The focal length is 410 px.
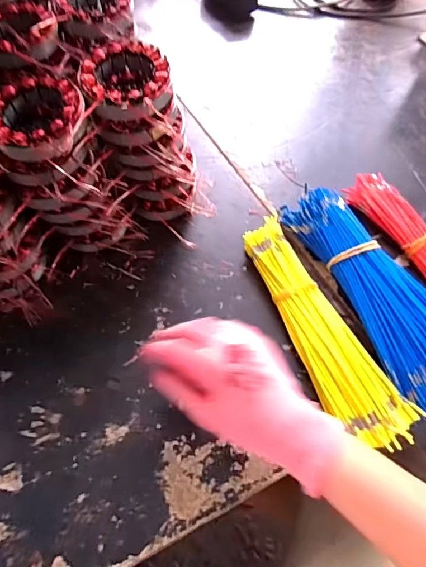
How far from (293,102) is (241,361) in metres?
0.468

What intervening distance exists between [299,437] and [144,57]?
13.95 inches

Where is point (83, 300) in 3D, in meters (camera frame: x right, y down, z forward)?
(-0.149, 0.016, 0.453)

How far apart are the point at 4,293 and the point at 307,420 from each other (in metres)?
0.338

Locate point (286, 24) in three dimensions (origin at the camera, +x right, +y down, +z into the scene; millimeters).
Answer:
(138, -498, 740)

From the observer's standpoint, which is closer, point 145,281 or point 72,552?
point 72,552

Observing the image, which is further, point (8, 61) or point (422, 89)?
point (422, 89)

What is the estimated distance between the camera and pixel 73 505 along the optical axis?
363 millimetres

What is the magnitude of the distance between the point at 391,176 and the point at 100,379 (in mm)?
444

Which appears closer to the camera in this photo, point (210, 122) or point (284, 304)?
point (284, 304)

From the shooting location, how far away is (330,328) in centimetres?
43.1

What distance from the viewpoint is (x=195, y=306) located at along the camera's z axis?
1.510ft

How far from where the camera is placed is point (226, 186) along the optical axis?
20.95 inches

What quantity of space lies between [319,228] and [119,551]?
14.06 inches

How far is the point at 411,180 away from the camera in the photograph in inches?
21.80

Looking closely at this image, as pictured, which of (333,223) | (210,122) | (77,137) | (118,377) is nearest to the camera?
(77,137)

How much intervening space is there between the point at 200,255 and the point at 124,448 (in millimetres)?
217

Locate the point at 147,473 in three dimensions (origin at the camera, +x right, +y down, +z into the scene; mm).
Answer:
(-61, 164, 381)

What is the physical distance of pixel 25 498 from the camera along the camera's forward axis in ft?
1.198

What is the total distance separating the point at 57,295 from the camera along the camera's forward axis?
449 mm

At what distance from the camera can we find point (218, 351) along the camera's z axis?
1.071 ft

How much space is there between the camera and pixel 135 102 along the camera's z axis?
34.0 centimetres

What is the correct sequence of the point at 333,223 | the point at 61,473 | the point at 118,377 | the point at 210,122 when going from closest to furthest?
the point at 61,473 < the point at 118,377 < the point at 333,223 < the point at 210,122
